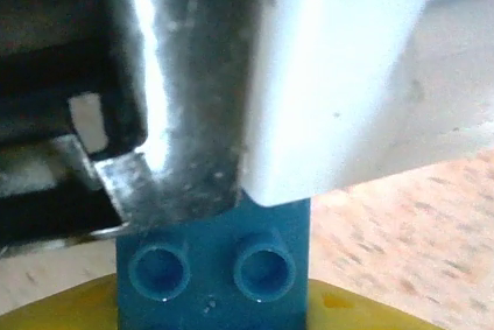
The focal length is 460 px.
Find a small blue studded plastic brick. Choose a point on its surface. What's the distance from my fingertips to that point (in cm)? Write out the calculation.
Where the fingertips would meet: pixel (212, 303), depth: about 9.3 cm
Small blue studded plastic brick: pixel (212, 289), depth: about 7.3 cm
Forward = object depth - fingertip depth = 7.3 - 9.3 = -2.0 cm
Right of the fingertips: about 0.0 cm
Down from the fingertips: about -1.0 cm
Total distance = sqrt(forward^2 + right^2 + down^2) = sqrt((-2.0)^2 + 0.0^2 + (-1.0)^2) = 2.2 cm
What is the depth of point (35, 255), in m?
0.107
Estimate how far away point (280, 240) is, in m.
0.070
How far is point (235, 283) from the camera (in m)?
0.069
